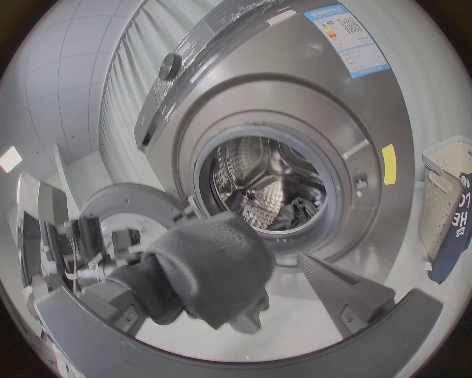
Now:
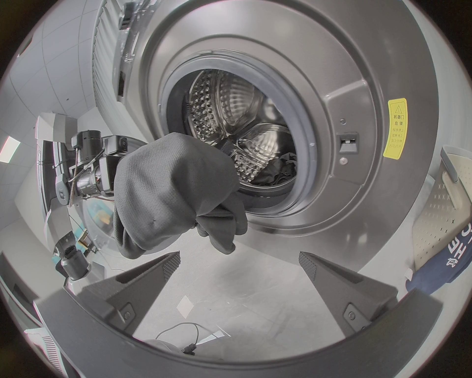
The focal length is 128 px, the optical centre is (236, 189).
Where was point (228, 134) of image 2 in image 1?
[237, 187]
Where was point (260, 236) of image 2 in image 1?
[283, 280]
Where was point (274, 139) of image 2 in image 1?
[281, 188]
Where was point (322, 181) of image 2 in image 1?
[346, 213]
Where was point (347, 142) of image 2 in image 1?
[360, 181]
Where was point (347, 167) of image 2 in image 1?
[362, 197]
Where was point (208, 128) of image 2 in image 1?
[220, 182]
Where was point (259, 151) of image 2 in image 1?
[266, 201]
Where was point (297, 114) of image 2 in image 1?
[327, 168]
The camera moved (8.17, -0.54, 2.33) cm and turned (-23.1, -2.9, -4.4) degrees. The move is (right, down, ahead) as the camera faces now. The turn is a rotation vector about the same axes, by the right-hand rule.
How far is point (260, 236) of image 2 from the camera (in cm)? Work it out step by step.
Match in image 1: (283, 280)
Lens distortion: too large to triangulate
Estimated depth ≈ 38.2 cm
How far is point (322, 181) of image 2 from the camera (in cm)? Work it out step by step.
Match in image 1: (346, 213)
Lens distortion: too large to triangulate
Estimated depth ≈ 14.3 cm
